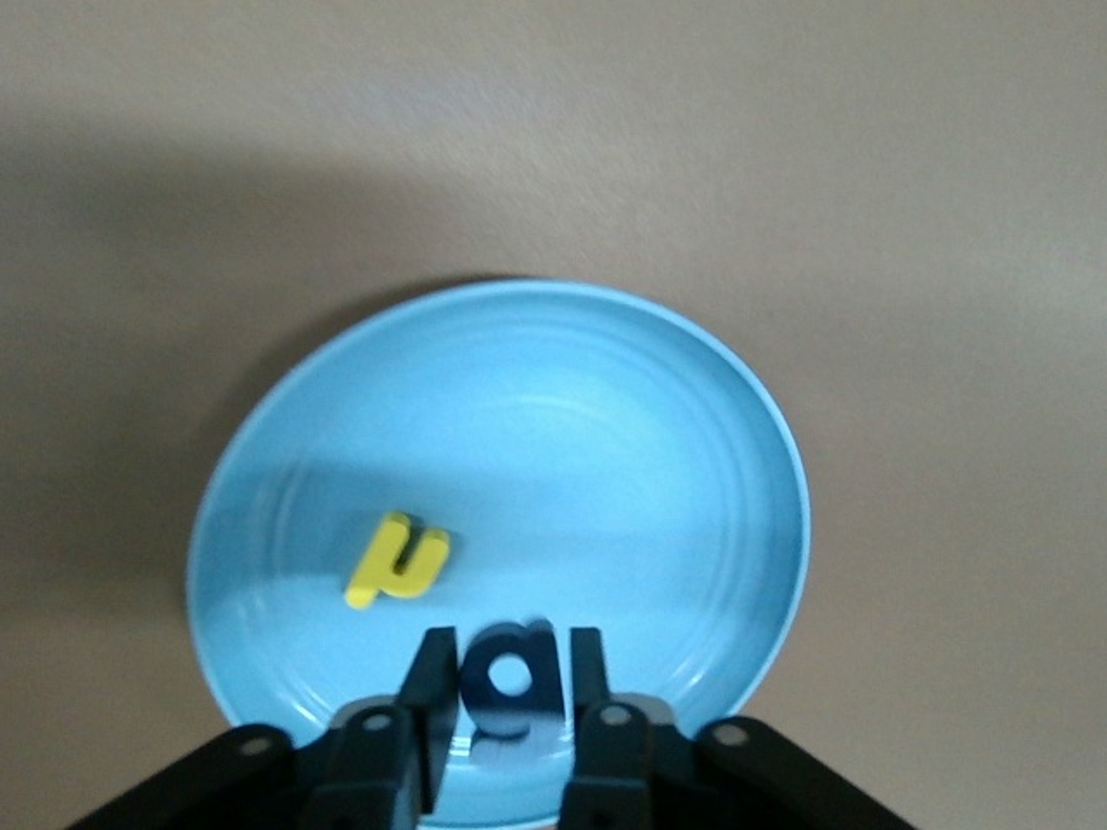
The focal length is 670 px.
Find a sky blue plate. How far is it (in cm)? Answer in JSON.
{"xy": [606, 462], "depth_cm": 22.7}
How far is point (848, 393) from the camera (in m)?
0.243
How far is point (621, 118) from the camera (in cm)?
19.7
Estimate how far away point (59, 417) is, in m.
0.188
